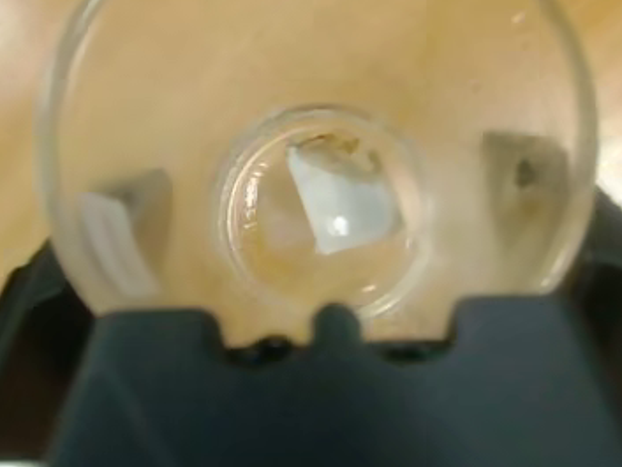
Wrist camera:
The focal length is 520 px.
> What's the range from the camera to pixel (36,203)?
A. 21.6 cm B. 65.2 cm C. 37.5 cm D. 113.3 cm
A.
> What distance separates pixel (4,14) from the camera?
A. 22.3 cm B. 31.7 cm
A.
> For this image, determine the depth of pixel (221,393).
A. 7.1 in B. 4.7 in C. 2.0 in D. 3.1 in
C.
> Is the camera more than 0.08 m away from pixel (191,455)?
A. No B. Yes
A.
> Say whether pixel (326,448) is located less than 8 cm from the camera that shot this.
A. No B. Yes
B.
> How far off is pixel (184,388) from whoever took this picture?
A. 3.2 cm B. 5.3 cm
B.
